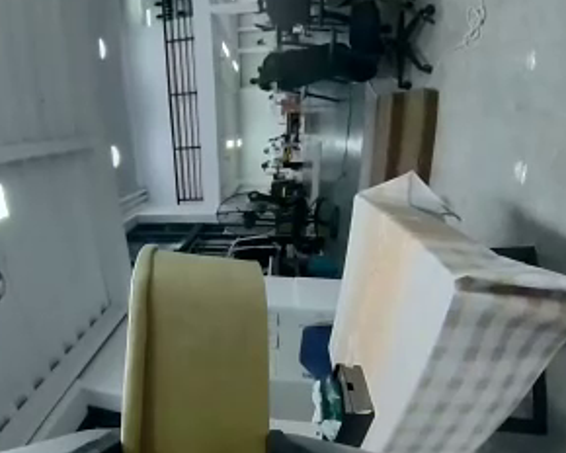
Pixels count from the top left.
the table at column 436, row 315–the point at column 340, row 381 distance (m): 0.5
the point at column 100, row 313–the point at column 299, row 229 distance (m): 3.9
the point at column 369, row 233–the point at column 34, row 409 distance (m): 3.2
the point at column 2, row 426–the point at column 77, row 75 distance (m): 3.9
the table at column 436, row 315 observed depth (m): 0.7
farther item, the point at column 100, row 313 vs the point at column 2, row 426: point at column 100, row 313
